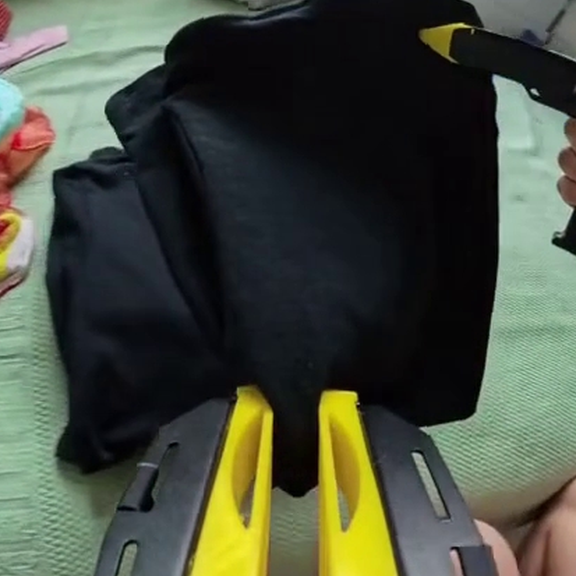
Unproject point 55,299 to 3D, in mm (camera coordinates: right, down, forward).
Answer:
(-210, -1, 324)

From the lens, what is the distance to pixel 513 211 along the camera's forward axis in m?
0.652

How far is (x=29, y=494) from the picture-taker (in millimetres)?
264

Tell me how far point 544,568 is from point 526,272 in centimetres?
44.0

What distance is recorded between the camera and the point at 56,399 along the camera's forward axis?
0.321 m

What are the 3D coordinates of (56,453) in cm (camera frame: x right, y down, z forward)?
(-20.8, 13.2, 28.9)

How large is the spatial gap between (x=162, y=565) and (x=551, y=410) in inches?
21.46

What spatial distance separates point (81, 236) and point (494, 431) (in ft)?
1.628

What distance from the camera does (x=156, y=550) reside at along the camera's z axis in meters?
0.062

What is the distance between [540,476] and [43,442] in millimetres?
571

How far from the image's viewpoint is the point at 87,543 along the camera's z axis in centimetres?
25.8

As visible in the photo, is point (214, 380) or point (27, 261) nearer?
point (214, 380)

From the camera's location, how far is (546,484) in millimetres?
398

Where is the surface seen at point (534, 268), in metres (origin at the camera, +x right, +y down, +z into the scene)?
(0.401, -0.055, 0.579)

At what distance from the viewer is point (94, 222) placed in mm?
370

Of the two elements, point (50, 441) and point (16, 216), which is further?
point (16, 216)

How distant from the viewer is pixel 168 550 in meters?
0.062

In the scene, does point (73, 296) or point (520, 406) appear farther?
point (520, 406)

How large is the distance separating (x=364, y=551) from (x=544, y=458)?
1.599 ft

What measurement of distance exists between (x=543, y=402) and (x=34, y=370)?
60.4 centimetres

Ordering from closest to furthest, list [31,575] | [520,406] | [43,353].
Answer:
[31,575]
[43,353]
[520,406]

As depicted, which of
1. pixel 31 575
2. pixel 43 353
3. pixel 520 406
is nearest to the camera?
pixel 31 575

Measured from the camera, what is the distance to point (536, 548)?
0.359 meters
